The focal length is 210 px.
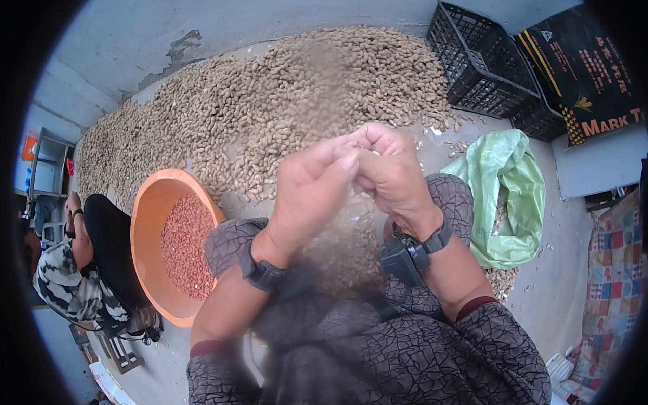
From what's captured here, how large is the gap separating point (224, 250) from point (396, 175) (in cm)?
22.2

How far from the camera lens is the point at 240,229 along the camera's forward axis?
0.880ft

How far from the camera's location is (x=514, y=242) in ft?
1.396

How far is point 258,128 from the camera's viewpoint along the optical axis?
69.0 centimetres

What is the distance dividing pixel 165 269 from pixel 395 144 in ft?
2.994

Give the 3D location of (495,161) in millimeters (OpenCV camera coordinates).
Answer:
(435, -110, 399)

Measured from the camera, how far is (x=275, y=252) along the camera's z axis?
0.188 metres

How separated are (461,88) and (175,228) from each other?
1.161m

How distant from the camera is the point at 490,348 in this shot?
6.50 inches

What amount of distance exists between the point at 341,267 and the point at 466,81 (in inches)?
29.23

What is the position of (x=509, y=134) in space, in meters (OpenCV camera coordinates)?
(0.512, -0.195, 0.392)

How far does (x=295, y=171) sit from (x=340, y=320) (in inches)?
10.20

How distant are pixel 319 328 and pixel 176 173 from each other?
1.907 ft

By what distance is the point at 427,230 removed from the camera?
0.686 ft

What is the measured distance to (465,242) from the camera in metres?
0.276

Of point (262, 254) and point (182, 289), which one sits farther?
point (182, 289)

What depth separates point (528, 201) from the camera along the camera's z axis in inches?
16.52

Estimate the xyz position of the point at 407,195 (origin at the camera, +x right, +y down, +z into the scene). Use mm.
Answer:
(76, -6, 182)

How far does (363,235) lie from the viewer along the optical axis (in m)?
0.634
